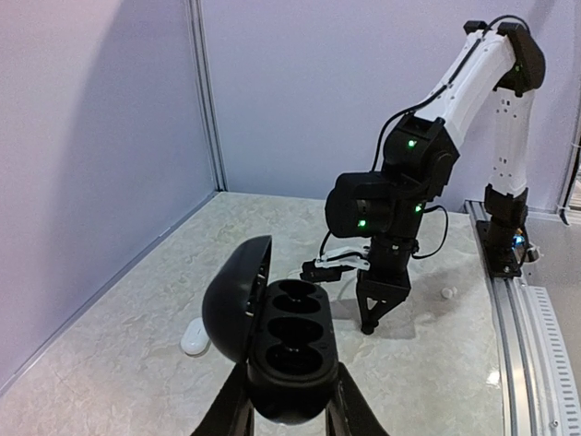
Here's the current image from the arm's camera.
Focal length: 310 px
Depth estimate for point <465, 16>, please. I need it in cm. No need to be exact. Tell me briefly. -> 53 centimetres from the camera.
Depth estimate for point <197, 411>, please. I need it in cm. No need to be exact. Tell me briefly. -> 34 centimetres from the camera.
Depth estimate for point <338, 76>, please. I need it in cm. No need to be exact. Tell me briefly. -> 72 centimetres from the camera.
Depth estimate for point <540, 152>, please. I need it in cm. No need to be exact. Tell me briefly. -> 61 centimetres from the camera.
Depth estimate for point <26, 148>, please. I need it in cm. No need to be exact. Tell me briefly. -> 39 centimetres from the camera.
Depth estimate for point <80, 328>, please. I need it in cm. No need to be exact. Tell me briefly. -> 46 centimetres from the camera.
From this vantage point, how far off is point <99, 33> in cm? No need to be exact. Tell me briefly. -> Estimated at 48 centimetres.
